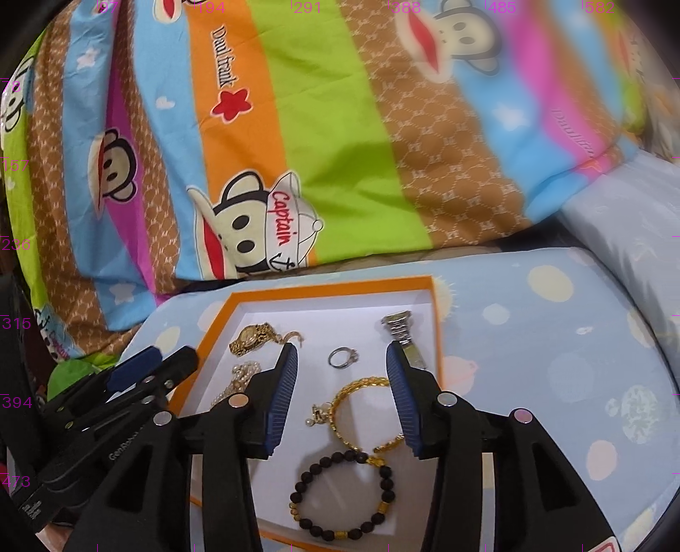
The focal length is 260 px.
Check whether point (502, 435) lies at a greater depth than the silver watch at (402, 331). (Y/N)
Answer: N
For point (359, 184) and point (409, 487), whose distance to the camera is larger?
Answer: point (359, 184)
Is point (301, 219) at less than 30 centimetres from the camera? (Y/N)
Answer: N
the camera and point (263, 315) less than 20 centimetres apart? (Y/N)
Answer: N
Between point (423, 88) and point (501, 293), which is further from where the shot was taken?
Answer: point (423, 88)
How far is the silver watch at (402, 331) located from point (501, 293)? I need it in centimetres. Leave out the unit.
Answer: 10.3
